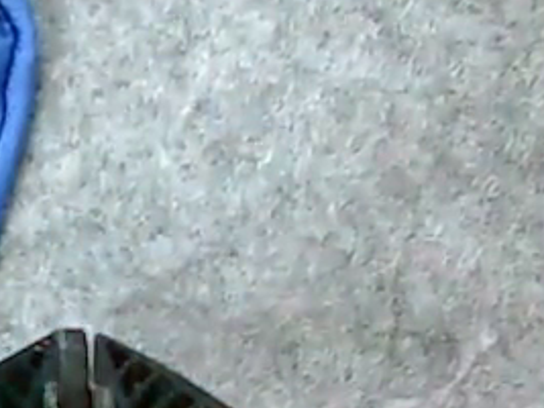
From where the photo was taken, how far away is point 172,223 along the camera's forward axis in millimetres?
152

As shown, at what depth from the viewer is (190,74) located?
0.154 metres

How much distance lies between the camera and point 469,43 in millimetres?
161

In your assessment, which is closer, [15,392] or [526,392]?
[15,392]

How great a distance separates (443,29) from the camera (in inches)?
6.31

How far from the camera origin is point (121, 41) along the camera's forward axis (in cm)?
15.1

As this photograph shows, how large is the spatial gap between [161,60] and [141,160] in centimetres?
1.7

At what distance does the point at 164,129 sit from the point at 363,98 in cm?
3.4

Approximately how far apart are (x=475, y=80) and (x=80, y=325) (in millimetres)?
77

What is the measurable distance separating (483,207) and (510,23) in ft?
0.101

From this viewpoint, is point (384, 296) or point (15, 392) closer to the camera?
point (15, 392)

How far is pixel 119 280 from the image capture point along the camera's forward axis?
0.151 meters

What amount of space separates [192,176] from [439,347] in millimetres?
52

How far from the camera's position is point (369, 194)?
159mm

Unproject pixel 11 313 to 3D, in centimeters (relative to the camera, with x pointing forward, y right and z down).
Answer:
(14.8, -4.3, 1.8)

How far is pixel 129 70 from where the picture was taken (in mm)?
151

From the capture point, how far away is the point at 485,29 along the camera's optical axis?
162mm

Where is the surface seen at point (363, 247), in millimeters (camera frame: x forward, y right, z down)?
(159, 15, 7)

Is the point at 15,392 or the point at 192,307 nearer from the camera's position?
the point at 15,392

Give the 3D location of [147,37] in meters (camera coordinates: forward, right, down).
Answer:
(0.153, -0.021, -0.028)
